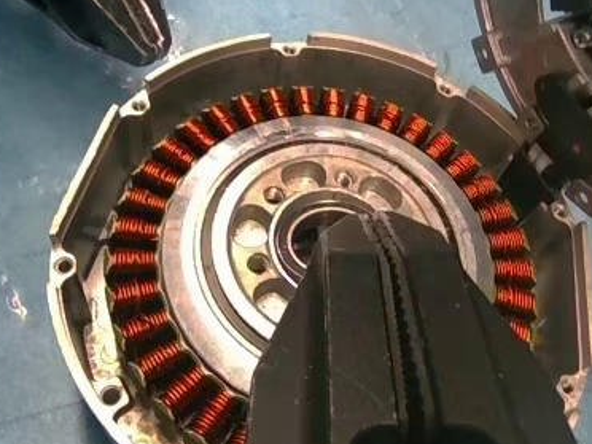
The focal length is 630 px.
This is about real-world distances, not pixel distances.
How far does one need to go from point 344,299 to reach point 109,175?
0.061 m

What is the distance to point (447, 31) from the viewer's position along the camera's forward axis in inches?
7.20

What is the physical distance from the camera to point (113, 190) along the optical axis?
0.119 meters

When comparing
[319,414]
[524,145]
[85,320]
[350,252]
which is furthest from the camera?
[524,145]

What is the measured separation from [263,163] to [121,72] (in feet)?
0.196

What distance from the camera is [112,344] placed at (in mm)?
105

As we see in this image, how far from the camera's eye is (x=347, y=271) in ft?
0.261

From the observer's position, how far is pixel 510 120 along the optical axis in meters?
0.129

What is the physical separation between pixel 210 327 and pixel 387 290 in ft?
0.127

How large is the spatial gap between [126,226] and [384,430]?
0.066 metres

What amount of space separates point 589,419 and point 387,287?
0.280 ft

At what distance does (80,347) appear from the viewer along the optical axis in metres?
0.100

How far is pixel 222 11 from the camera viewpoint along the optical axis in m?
0.174

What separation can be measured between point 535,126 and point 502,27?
0.068 ft

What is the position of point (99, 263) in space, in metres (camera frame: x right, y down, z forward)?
(-0.035, 0.007, 0.112)

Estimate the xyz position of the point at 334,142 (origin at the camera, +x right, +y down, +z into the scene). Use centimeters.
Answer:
(0.8, -1.6, 12.6)

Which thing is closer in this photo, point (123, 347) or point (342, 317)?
point (342, 317)

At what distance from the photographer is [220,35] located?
0.170m

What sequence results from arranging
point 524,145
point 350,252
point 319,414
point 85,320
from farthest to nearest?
point 524,145 > point 85,320 > point 350,252 > point 319,414

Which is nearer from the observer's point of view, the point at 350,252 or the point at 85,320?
the point at 350,252

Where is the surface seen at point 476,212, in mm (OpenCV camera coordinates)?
(36, -2, 124)

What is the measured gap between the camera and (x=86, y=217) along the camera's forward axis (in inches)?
4.39
